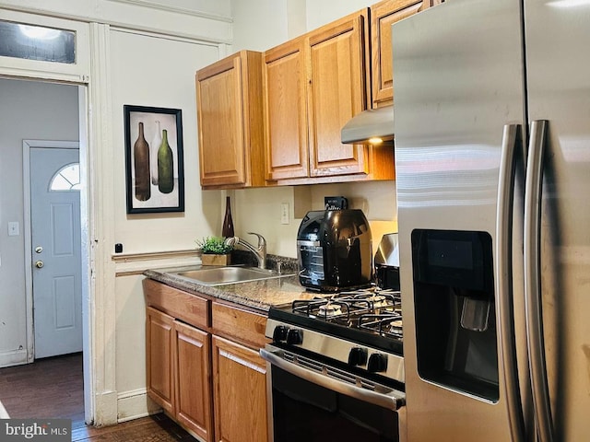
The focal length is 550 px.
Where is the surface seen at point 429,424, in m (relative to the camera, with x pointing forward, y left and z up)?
(1.38, -0.34, -0.51)

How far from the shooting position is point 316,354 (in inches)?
73.7

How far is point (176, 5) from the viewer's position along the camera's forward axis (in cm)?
350

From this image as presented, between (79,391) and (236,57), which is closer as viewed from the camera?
(236,57)

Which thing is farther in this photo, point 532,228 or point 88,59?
point 88,59

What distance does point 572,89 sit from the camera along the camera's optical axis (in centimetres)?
105

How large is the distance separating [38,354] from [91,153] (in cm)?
232

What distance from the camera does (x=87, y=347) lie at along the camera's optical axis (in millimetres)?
3311

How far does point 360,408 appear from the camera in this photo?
1.65 m

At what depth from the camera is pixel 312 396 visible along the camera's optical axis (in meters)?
1.86

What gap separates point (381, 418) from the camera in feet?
5.14

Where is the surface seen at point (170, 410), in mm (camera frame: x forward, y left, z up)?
(3076, 703, -1067)

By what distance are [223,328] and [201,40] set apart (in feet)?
6.67

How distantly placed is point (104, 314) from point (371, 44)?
2237 mm

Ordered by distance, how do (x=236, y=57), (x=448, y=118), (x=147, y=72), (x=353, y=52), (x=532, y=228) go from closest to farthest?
(x=532, y=228) < (x=448, y=118) < (x=353, y=52) < (x=236, y=57) < (x=147, y=72)

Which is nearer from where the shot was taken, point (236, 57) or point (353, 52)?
point (353, 52)

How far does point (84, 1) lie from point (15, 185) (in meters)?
2.03

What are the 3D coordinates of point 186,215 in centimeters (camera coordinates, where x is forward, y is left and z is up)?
(359, 71, 4)

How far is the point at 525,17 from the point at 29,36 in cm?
286

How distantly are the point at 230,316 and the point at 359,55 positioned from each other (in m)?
1.24

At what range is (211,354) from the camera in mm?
2621

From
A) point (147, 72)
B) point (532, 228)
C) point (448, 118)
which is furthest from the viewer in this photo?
point (147, 72)

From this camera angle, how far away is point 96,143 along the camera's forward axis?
3.25 meters
